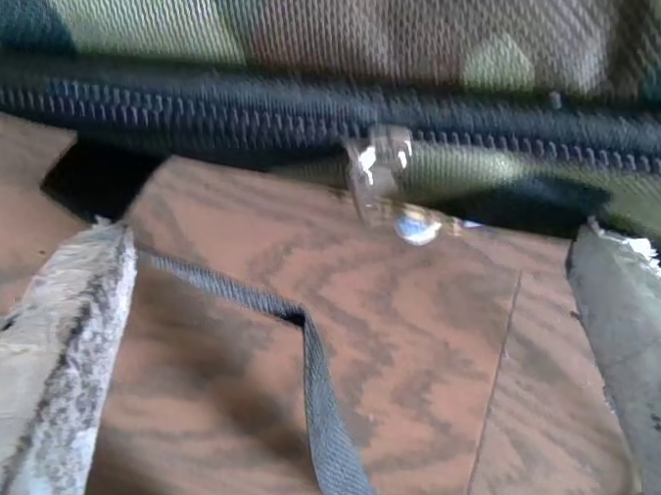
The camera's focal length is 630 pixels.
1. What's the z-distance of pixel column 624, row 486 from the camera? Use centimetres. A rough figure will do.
Approximately 26 cm
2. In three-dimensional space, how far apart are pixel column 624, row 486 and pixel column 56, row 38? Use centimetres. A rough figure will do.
Approximately 26 cm
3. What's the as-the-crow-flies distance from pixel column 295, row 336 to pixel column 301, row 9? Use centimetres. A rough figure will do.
Approximately 22 cm
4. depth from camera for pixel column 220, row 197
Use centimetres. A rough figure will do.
Approximately 29 cm
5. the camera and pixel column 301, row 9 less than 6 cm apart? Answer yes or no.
No
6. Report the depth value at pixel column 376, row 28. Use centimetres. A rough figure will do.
Approximately 9 cm
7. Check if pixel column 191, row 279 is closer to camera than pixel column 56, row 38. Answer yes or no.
No
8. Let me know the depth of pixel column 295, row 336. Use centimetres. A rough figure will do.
Approximately 29 cm
